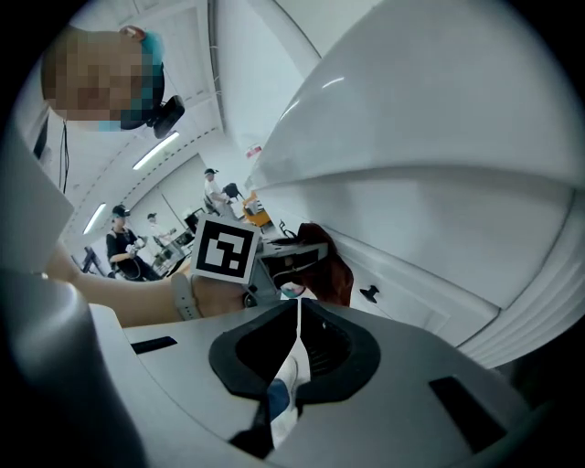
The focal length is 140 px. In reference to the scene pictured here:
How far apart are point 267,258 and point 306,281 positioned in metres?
0.10

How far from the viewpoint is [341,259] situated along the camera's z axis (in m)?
0.22

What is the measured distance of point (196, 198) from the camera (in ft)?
12.37

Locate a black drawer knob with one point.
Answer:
[368,293]

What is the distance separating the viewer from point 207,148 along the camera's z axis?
3429 mm

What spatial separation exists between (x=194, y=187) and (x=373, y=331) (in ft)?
16.84

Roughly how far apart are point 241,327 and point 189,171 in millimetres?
5220

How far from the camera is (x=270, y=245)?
7.53 inches

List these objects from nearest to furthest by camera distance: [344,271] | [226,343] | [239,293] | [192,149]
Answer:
[226,343] → [239,293] → [344,271] → [192,149]

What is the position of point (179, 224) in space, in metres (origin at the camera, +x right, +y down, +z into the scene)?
(-3.848, -0.302, 3.709)

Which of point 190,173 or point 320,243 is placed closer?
point 320,243

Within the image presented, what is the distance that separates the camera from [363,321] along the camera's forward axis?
0.235ft

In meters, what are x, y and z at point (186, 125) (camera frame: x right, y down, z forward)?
(-2.769, -2.676, 2.344)

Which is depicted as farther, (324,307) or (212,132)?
(212,132)

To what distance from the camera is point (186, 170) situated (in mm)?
3452

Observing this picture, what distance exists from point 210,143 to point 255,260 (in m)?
5.04

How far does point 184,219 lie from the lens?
3724 millimetres

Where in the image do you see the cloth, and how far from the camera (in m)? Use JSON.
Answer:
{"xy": [328, 268], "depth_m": 0.221}

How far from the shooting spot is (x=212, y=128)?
325.3 cm
